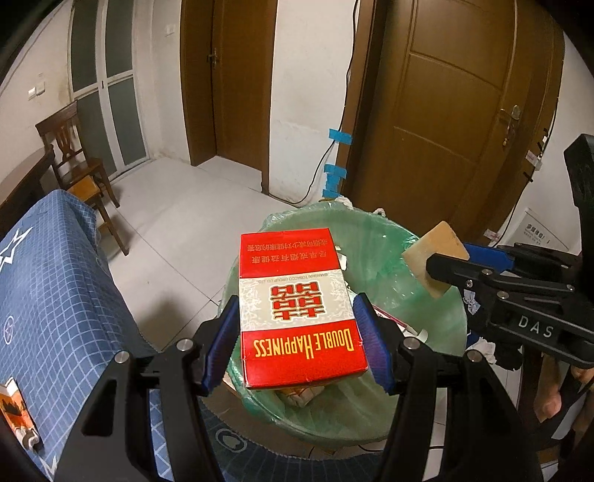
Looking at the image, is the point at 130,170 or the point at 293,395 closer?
the point at 293,395

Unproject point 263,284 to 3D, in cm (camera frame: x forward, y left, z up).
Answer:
(11.6, 1.8, -1.9)

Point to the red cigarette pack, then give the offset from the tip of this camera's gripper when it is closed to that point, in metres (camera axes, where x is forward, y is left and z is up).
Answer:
[301,308], offset (-0.022, -0.001, 0.005)

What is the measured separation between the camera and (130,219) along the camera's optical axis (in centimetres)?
141.1

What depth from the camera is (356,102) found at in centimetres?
94.4

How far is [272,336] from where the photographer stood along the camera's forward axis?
10.0 centimetres

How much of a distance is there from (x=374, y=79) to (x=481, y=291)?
126.7 cm

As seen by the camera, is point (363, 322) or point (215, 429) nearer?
point (363, 322)

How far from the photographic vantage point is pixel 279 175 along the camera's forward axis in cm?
153.3

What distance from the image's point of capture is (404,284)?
265 mm

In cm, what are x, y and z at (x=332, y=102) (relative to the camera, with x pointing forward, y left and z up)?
(101.4, -17.7, 75.6)

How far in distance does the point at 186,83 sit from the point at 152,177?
0.95m

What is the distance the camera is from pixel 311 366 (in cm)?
9.2

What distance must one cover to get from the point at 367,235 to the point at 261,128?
1679 millimetres

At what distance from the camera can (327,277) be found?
0.12m

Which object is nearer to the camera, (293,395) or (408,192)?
(293,395)

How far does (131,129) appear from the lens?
1630 millimetres

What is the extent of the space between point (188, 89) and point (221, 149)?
0.73m
